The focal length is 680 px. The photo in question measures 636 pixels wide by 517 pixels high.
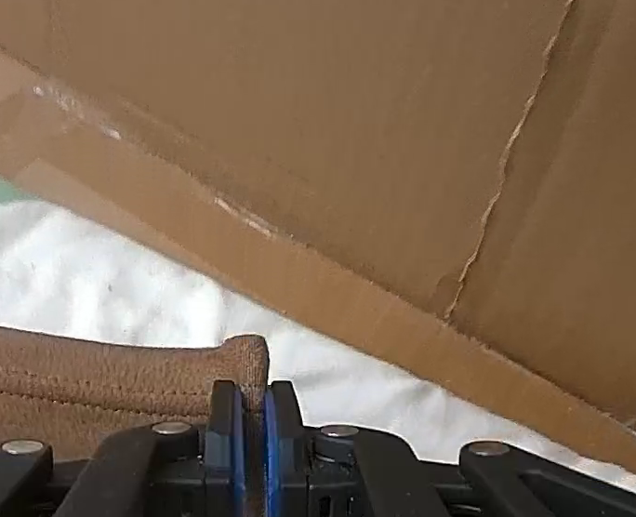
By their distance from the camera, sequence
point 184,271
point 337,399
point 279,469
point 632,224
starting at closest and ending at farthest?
1. point 279,469
2. point 632,224
3. point 337,399
4. point 184,271

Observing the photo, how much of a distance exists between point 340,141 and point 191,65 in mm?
69

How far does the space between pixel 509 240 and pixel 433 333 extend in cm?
5.5

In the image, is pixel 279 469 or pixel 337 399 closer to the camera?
pixel 279 469

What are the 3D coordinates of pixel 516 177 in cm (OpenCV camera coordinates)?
(5.8, -2.3, 19.3)

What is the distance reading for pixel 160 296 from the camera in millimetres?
228

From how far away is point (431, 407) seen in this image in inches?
8.40

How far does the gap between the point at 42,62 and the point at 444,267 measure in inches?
8.45

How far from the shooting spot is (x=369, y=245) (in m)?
0.25

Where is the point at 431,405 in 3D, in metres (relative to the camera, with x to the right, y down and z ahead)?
(0.036, 0.047, 0.214)

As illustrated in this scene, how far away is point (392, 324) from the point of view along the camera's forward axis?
0.825 ft

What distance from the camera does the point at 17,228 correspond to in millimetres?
234

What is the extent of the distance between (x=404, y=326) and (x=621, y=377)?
8.2 centimetres

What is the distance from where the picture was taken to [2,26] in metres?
0.31

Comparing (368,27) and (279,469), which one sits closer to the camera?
(279,469)

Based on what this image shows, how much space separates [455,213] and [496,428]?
70 mm

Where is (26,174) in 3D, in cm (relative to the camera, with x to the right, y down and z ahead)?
(-12.2, -3.5, 26.9)

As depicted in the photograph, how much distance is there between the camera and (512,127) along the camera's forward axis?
0.18 m

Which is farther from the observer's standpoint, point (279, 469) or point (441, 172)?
point (441, 172)

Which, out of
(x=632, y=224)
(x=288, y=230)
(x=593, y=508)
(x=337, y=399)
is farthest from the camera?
(x=288, y=230)

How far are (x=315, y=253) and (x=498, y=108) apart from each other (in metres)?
0.11

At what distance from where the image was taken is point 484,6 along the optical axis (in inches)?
6.53

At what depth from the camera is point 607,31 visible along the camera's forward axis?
14.3 cm
